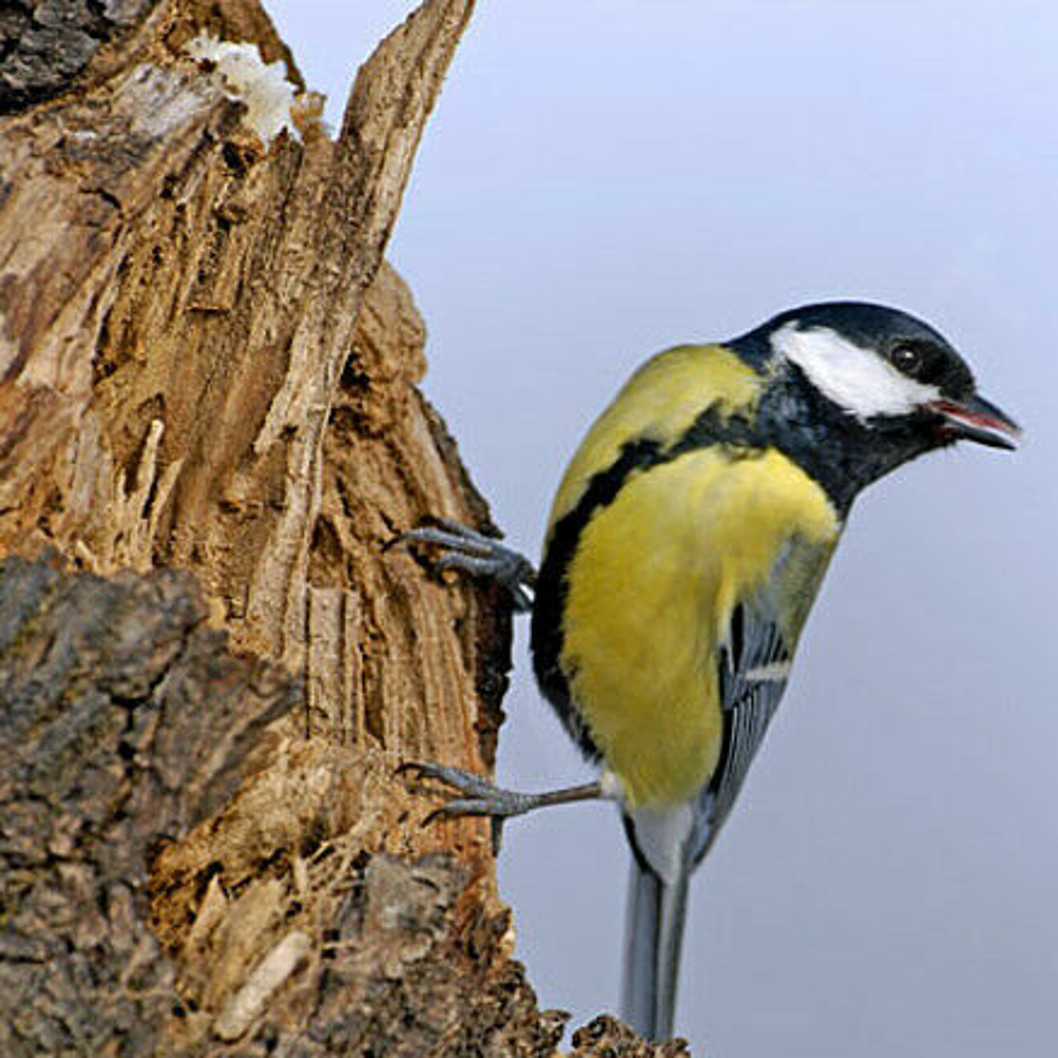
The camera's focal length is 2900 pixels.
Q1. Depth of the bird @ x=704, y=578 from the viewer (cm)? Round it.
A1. 44 centimetres

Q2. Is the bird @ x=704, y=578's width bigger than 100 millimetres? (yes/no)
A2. No

